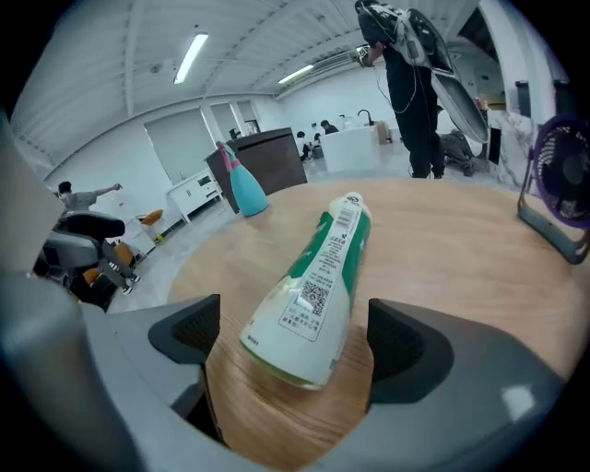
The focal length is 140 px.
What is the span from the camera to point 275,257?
0.668 feet

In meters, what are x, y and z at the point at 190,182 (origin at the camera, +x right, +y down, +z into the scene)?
(-2.103, -0.987, 2.405)

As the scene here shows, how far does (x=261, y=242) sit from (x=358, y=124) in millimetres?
5193

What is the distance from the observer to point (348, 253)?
103 millimetres

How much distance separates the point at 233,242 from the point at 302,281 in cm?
23.4

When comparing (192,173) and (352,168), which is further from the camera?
(192,173)

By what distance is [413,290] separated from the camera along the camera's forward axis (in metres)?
0.100

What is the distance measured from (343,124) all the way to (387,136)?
1.481m

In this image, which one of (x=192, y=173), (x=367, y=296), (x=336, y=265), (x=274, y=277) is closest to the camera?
(x=336, y=265)

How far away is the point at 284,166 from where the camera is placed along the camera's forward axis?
4.018 feet

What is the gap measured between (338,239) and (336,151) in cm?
210.0

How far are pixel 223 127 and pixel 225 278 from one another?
4.611 meters

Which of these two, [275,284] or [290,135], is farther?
[290,135]

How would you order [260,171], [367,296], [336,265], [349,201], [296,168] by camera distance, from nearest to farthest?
[336,265]
[367,296]
[349,201]
[260,171]
[296,168]

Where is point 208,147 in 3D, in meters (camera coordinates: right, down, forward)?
(-2.208, -2.190, 3.025)

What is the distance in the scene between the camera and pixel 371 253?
0.505ft

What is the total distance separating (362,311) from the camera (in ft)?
0.350

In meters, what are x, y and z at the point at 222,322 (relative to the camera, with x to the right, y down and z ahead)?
(-0.083, 0.108, 0.138)

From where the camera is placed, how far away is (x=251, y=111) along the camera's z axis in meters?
3.675

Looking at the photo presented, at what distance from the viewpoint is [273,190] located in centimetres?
114.5

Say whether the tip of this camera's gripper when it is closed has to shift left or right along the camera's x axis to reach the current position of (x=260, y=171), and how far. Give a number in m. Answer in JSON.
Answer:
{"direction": "left", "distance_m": 0.241}

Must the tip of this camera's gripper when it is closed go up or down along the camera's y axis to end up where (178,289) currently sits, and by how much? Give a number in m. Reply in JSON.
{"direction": "down", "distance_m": 0.058}

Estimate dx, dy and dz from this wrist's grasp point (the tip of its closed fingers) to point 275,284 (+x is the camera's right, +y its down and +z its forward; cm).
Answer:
(-1.4, 1.3, 5.7)

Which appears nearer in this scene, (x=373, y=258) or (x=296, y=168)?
(x=373, y=258)

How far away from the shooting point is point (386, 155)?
2.054m

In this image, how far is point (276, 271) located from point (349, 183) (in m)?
0.291

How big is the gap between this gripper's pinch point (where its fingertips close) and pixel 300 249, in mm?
99
